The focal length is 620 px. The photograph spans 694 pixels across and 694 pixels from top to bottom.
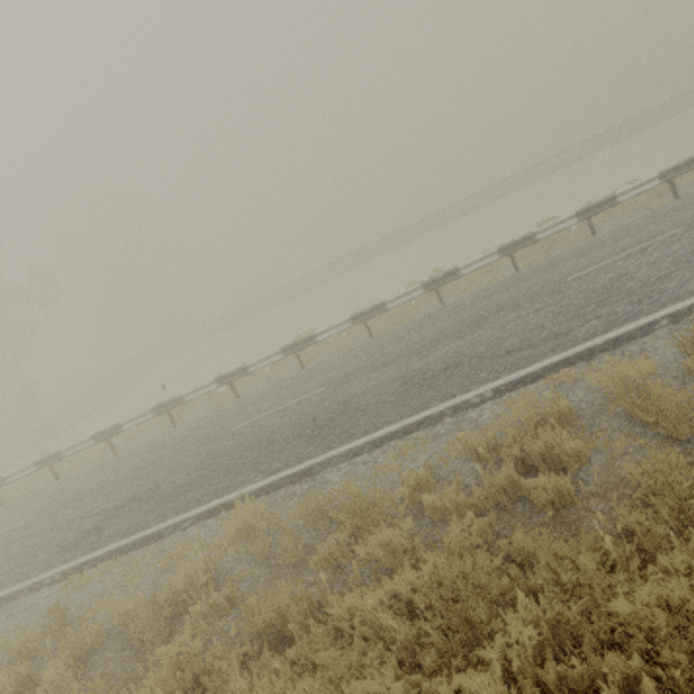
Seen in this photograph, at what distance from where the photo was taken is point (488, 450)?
738 centimetres

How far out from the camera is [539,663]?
4546mm

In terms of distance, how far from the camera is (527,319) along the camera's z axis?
11.3 metres

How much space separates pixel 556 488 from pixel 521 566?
84 centimetres

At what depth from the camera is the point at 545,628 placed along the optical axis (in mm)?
4292

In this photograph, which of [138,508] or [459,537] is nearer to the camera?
[459,537]

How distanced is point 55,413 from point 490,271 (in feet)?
109

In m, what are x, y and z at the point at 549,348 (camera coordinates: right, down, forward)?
(2.91, 0.05, 9.60)

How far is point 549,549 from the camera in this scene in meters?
5.03

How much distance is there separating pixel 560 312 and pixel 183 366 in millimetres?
29959

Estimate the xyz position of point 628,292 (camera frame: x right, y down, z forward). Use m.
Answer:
(4.33, -0.82, 10.37)

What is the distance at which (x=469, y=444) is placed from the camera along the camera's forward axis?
7401 millimetres

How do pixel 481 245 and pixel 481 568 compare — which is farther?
pixel 481 245

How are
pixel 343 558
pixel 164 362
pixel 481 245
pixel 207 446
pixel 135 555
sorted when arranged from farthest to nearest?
1. pixel 164 362
2. pixel 481 245
3. pixel 207 446
4. pixel 135 555
5. pixel 343 558

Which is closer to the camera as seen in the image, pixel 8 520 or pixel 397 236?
pixel 8 520

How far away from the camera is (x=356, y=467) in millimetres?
8872

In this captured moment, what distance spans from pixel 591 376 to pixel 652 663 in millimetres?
3523

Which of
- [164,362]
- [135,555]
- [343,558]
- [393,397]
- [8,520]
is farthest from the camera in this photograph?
[164,362]
